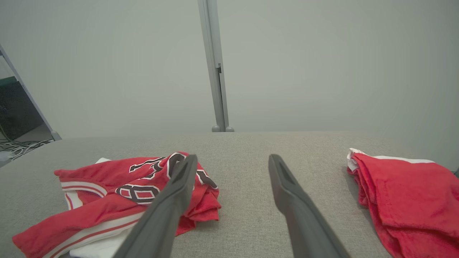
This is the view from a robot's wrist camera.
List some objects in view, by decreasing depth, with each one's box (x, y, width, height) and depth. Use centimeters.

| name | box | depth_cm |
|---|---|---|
| white cloth | [347, 148, 87, 23] | 27.7 |
| red sports jersey | [13, 152, 208, 106] | 22.4 |

